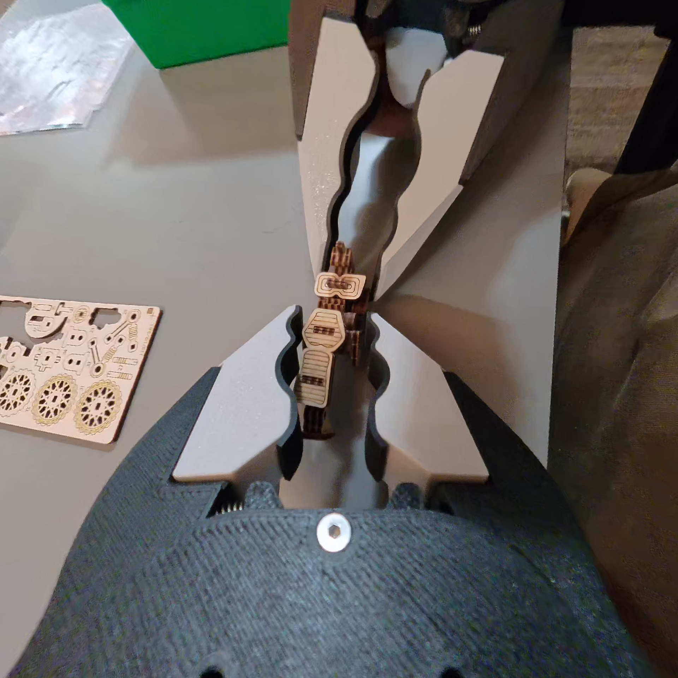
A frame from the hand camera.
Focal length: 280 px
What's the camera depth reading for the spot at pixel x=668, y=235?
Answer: Close to 13.0 cm.
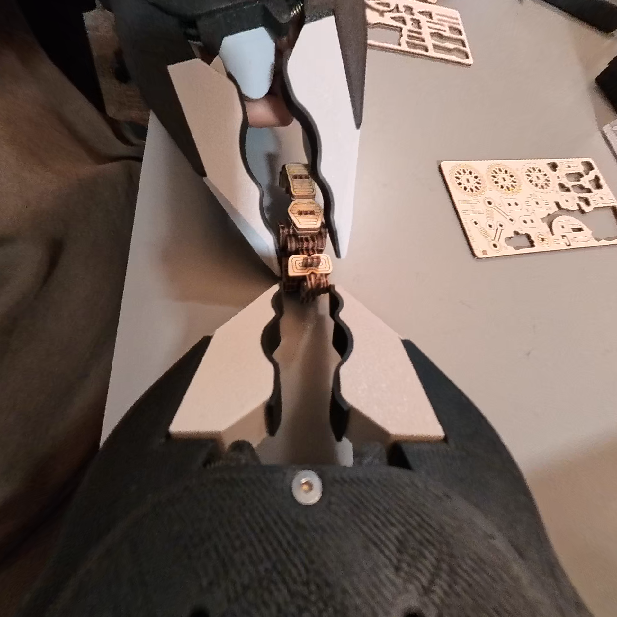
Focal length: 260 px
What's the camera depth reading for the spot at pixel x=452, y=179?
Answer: Close to 21.5 cm.
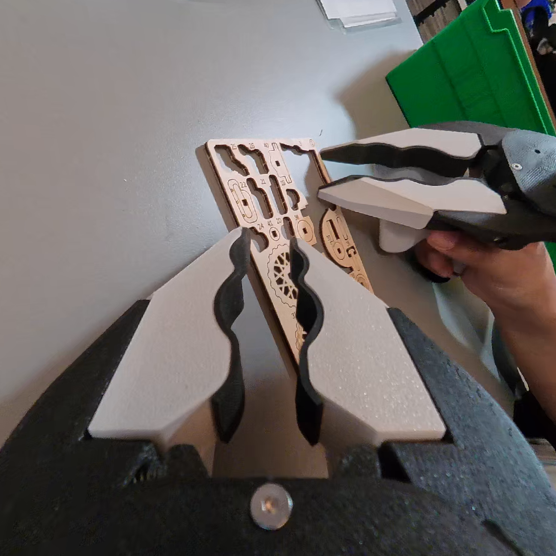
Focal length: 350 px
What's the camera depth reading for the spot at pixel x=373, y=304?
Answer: Close to 9.6 cm.
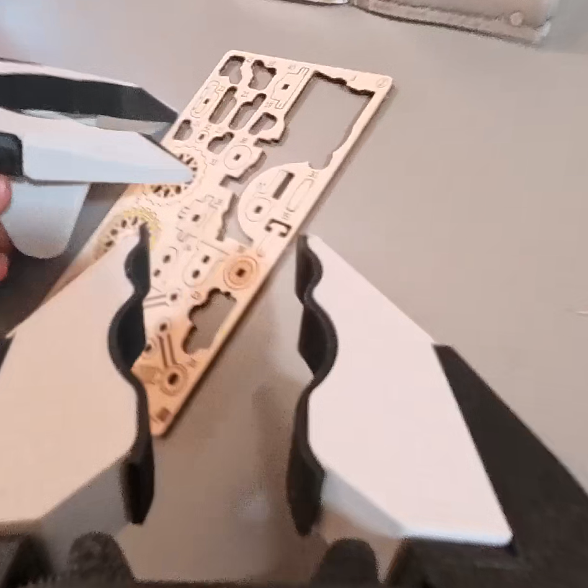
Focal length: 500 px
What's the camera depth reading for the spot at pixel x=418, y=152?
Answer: Close to 19.0 cm.
